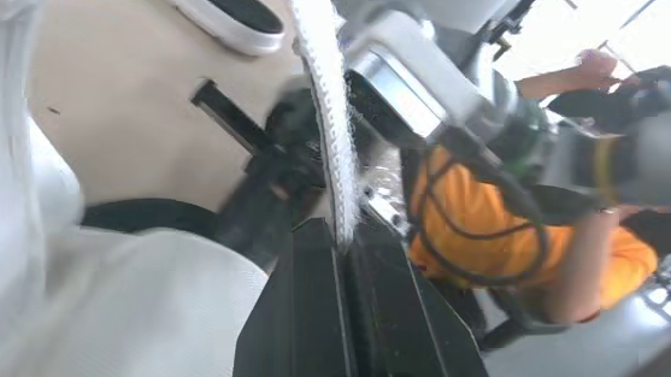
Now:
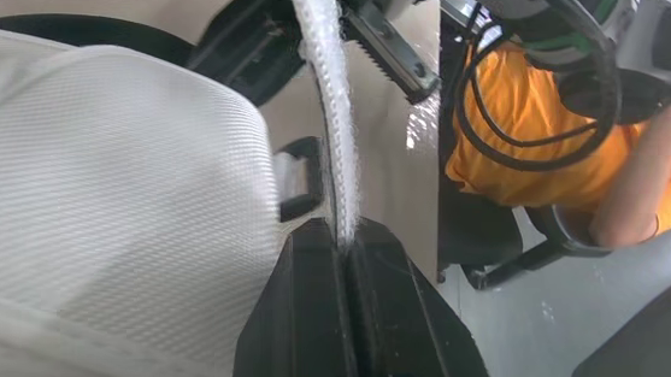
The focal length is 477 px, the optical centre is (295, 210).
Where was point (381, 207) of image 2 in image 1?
hidden
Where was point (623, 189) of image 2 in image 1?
[569, 269]
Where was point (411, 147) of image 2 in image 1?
hidden
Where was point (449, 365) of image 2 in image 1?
on the gripper
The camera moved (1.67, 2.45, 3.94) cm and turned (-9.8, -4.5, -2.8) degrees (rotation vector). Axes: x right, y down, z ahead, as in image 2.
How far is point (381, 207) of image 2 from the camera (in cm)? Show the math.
In image 1: hidden, so can't triangulate
Depth ≈ 24.2 cm
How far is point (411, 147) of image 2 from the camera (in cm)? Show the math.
In image 1: hidden, so can't triangulate
Depth ≈ 28.8 cm
